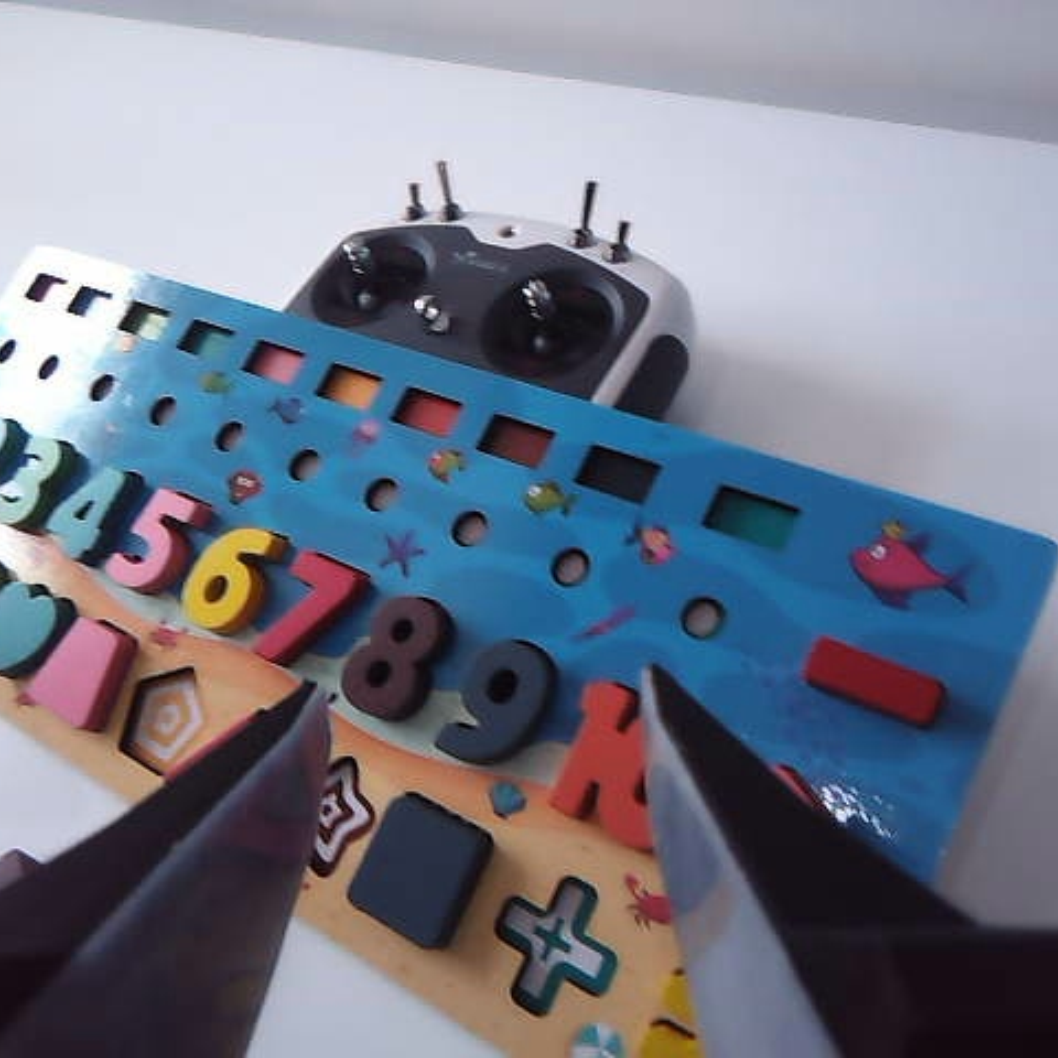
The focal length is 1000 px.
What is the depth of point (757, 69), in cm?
54.3
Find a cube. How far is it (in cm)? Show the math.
Pixel: (422, 862)
Edges: (368, 845), (473, 896)
Apparent size = √((473 − 368)² + (896 − 845)²) = 117 px
Real size ≈ 3.4 cm
Distance = focal length × real size ÷ apparent size = 1000 × 3.4 ÷ 117 = 29.1 cm
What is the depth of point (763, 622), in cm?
27.2
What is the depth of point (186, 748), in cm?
33.3
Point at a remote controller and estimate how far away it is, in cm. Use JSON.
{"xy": [499, 309], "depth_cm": 37.5}
